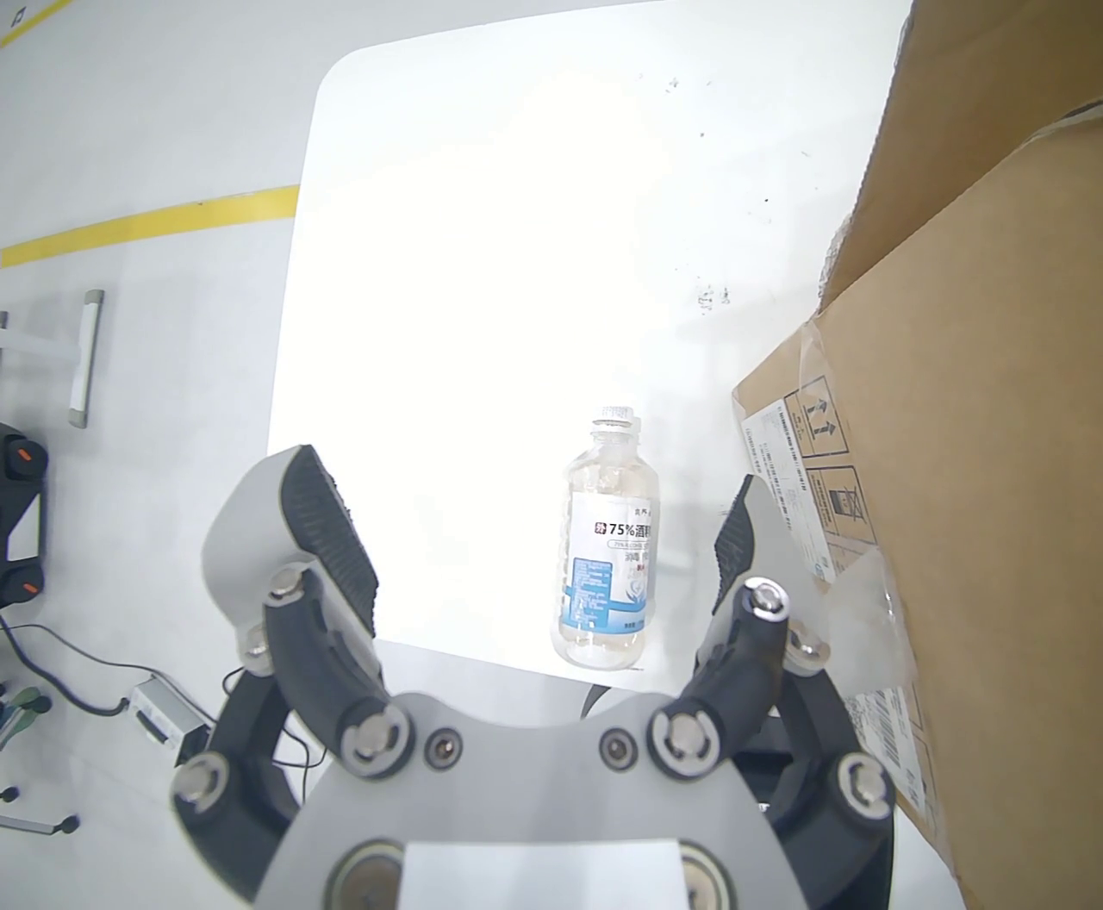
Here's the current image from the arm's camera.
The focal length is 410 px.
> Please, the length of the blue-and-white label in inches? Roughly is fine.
About 4 inches, I think.
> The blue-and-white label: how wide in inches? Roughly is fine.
Around 2 inches, I'd say.
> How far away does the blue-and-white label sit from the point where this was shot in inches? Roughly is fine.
It's roughly 11 inches from the lens.
